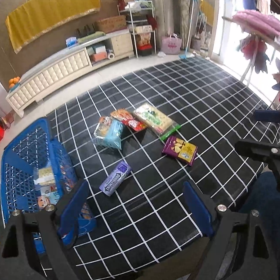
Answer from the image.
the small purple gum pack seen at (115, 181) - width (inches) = 1
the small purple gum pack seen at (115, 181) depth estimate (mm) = 251
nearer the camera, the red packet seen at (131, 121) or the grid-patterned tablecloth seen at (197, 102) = red packet
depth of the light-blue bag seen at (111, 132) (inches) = 12
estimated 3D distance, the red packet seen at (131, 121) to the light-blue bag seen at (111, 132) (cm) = 5
